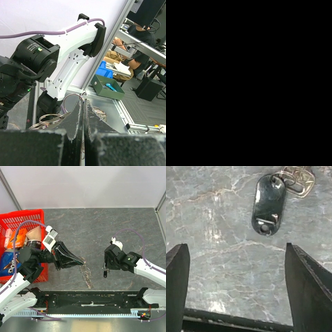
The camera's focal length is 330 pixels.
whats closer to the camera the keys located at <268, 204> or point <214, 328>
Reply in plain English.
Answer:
The keys located at <268, 204> is nearer the lens.
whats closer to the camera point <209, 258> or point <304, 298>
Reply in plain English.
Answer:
Point <304, 298> is nearer the lens.
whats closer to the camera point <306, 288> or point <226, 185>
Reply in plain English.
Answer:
Point <306, 288> is nearer the lens.
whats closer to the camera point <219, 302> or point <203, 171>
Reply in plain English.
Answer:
Point <203, 171> is nearer the lens.
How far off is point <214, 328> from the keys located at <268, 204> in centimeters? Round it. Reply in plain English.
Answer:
About 13cm apart.
